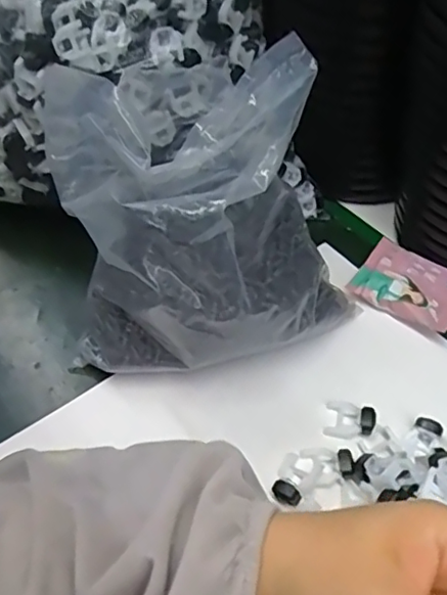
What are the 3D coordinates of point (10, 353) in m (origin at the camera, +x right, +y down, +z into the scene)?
(-0.149, 0.039, 0.407)

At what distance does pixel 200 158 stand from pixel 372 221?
254mm

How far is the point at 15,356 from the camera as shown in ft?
1.326

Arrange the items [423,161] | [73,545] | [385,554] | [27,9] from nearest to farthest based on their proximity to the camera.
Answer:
[385,554] → [73,545] → [27,9] → [423,161]

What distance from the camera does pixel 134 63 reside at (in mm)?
378

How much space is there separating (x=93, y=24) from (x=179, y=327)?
0.202 meters

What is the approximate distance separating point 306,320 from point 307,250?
0.049 metres

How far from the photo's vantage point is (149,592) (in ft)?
0.800

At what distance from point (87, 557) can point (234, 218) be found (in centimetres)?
20.3

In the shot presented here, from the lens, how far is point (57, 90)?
372 millimetres

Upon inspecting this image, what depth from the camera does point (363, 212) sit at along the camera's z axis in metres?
0.516

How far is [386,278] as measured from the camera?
1.359 ft

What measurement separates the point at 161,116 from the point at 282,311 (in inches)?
6.27

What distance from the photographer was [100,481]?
28.6 centimetres

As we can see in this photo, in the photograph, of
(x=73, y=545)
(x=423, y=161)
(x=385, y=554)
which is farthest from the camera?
(x=423, y=161)

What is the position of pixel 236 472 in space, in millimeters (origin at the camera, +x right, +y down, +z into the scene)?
(6, 82, 276)

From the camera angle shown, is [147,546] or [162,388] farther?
[162,388]

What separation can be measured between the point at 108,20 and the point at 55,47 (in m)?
0.038

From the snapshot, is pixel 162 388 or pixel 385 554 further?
pixel 162 388

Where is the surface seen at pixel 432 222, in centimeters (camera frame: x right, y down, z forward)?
(15.5, -5.6, 43.1)

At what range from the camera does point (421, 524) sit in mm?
235

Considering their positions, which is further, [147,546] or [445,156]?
[445,156]

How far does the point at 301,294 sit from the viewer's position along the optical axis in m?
0.369
